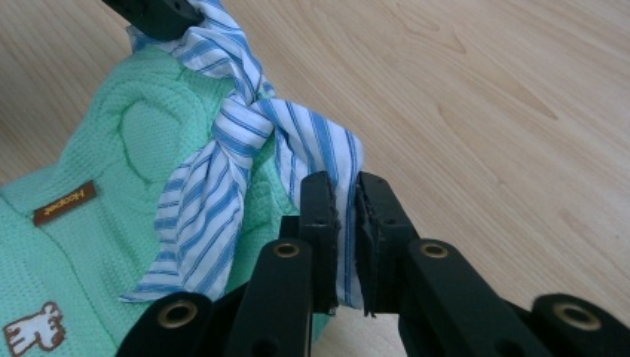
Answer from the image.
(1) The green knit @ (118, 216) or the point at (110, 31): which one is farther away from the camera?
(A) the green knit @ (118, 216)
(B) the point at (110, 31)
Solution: (B)
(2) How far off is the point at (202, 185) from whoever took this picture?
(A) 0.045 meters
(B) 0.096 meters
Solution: (B)
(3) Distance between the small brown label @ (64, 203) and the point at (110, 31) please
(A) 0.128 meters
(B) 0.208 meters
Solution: (A)
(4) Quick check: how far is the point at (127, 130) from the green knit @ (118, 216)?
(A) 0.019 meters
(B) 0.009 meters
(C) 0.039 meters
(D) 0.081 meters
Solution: (C)
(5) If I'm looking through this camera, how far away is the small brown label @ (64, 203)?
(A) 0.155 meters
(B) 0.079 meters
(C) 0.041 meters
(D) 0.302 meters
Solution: (A)
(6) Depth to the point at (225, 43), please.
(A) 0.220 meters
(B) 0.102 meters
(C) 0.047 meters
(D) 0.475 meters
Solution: (B)
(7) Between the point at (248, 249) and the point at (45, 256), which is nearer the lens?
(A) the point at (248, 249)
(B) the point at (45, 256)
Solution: (A)
